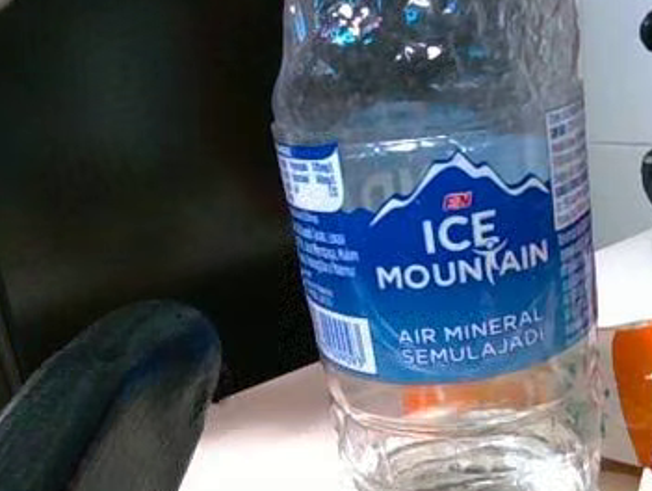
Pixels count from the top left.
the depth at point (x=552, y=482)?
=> Roughly 14.5 cm.
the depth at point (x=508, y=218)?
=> Roughly 12.9 cm.
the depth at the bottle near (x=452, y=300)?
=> Roughly 13.1 cm.
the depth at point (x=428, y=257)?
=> Roughly 12.9 cm.
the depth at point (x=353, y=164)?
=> Roughly 12.8 cm.
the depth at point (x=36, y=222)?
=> Roughly 44.2 cm.
